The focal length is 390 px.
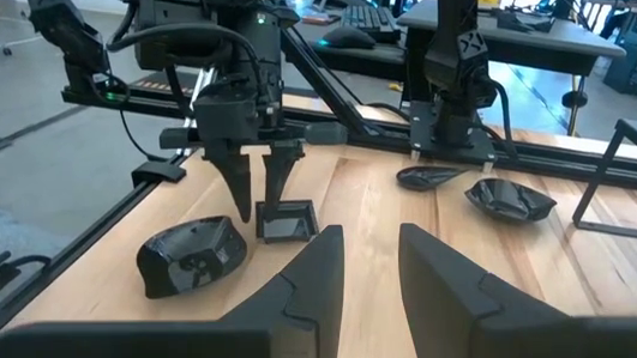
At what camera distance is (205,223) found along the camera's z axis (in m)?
0.37

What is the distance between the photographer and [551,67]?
0.78 meters

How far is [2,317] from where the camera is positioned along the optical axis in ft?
0.99

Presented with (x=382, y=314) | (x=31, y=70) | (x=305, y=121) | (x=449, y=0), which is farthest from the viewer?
(x=31, y=70)

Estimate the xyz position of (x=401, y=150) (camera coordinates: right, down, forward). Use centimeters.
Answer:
(12.6, -4.4, 58.5)

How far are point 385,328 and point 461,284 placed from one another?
268 millimetres

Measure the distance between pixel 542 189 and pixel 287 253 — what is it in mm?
372

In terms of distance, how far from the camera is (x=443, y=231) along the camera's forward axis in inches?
16.91

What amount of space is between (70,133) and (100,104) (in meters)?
2.02

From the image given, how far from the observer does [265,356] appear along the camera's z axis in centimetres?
3.6

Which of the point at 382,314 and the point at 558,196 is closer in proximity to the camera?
the point at 382,314

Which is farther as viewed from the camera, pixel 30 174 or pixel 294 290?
pixel 30 174

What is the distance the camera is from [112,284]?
338 millimetres

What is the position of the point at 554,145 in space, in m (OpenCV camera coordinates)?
(0.392, -0.056, 0.623)

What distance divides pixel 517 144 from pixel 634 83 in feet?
13.96

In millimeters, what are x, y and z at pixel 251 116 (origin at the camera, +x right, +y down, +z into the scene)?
(-55, -51, 324)

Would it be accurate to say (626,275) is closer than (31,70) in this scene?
Yes

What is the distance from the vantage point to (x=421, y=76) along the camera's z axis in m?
0.88

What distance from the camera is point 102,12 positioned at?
4655 mm

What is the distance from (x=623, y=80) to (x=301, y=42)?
4435 millimetres

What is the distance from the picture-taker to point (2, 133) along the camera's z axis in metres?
2.30

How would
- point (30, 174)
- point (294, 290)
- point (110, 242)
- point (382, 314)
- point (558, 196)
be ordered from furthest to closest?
point (30, 174) → point (558, 196) → point (110, 242) → point (382, 314) → point (294, 290)

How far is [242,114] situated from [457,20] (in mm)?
319
